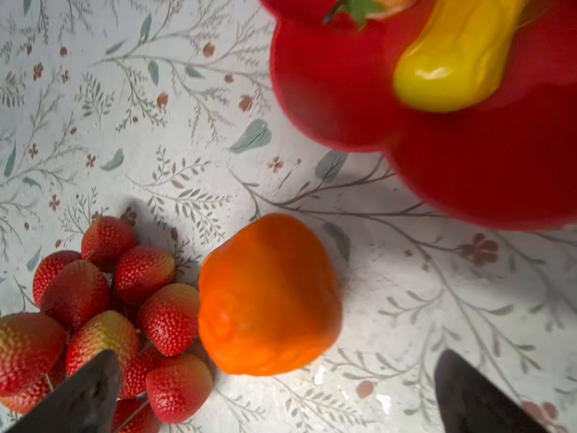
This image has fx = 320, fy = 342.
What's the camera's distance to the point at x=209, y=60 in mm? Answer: About 233 mm
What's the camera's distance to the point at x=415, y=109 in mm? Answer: About 168 mm
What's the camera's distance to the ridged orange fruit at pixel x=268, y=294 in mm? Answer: About 136 mm
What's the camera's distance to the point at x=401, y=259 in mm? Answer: About 181 mm
